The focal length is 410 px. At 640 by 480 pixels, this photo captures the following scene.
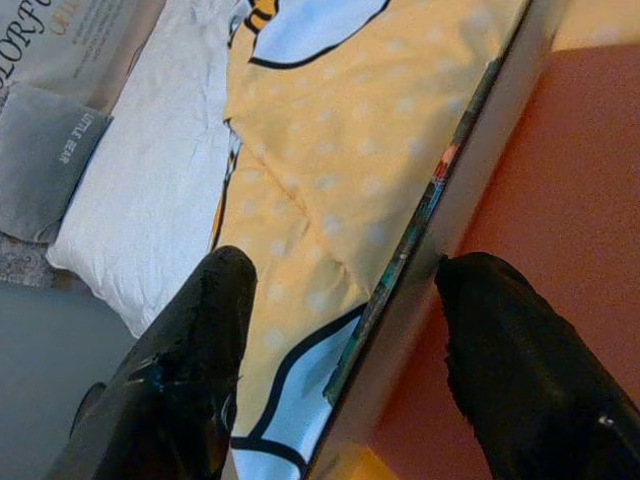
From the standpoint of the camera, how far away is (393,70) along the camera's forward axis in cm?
23.3

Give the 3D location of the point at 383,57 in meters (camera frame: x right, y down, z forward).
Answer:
(0.038, -0.108, 0.242)

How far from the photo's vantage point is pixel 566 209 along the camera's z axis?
0.489 ft

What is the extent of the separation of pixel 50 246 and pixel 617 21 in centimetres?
128.1

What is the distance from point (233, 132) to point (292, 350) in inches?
7.44

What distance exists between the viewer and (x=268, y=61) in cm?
32.3

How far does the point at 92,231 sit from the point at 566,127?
0.861 meters

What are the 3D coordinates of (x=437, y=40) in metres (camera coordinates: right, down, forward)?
(0.064, -0.108, 0.221)

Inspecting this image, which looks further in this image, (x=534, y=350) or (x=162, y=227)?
(x=162, y=227)

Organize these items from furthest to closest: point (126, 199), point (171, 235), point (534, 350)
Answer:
point (126, 199)
point (171, 235)
point (534, 350)

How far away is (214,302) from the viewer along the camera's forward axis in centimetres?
7.6

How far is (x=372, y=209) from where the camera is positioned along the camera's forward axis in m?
0.216

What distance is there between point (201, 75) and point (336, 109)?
50.7 cm

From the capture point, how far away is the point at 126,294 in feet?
1.970

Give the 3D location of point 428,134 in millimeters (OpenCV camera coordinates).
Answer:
(56, -55, 212)

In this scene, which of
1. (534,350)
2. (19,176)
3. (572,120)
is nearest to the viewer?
(534,350)

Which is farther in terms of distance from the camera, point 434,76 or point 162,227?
point 162,227

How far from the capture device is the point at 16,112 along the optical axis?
3.269 ft

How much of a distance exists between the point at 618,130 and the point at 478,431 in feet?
0.414

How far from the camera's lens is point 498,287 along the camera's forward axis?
0.265 feet

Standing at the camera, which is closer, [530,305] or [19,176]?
[530,305]

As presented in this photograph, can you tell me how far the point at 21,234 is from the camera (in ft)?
3.431

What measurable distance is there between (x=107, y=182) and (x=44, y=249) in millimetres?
417
